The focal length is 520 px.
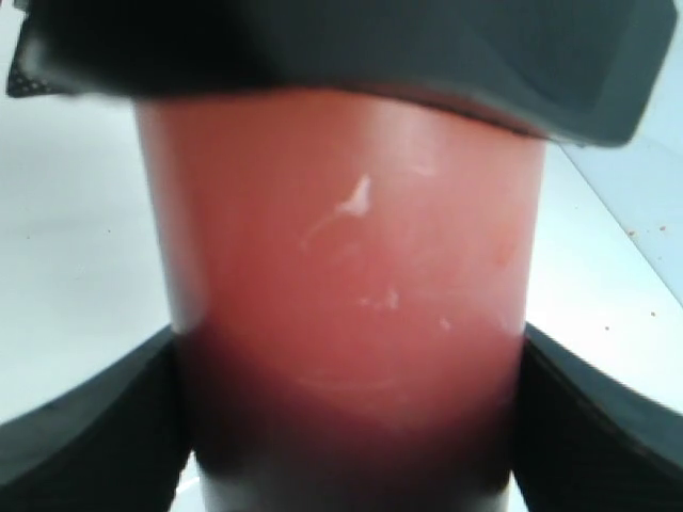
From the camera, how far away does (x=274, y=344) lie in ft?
0.261

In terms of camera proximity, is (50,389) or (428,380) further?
(50,389)

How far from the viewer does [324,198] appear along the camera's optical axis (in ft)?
0.237

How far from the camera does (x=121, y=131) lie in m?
0.377

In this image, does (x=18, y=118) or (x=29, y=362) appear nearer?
(x=29, y=362)

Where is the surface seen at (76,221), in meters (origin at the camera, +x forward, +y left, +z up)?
(0.334, 0.167, 0.008)

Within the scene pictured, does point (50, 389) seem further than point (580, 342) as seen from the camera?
No

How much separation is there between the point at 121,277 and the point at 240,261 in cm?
27.6

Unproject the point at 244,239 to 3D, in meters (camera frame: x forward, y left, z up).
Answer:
(0.076, 0.014, -0.001)

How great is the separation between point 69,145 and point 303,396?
339mm

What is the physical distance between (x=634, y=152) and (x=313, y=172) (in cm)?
41.3

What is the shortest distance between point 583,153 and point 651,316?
146 millimetres

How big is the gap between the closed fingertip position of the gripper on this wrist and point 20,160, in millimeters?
317

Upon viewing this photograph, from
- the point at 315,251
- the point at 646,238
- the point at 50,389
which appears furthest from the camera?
the point at 646,238

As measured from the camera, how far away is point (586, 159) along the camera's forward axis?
451 mm

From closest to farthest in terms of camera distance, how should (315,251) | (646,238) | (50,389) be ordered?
(315,251)
(50,389)
(646,238)

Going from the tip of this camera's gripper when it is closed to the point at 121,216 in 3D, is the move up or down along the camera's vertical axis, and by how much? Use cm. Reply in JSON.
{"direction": "up", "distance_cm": 4.6}

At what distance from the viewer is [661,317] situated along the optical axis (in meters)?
0.431

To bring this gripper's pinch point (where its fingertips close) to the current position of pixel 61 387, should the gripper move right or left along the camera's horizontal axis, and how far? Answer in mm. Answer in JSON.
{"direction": "left", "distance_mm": 151}

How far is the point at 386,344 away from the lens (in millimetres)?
79

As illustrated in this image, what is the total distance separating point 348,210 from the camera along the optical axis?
73 mm

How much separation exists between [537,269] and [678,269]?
0.102 m

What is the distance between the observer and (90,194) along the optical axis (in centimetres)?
34.6

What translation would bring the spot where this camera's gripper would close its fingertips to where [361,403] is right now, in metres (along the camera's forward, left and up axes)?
(-0.039, -0.002, 0.008)

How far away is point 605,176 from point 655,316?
0.398 ft

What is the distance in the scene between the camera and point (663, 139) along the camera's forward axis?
38.4 centimetres

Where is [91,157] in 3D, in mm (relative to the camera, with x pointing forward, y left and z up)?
(360, 169, 53)
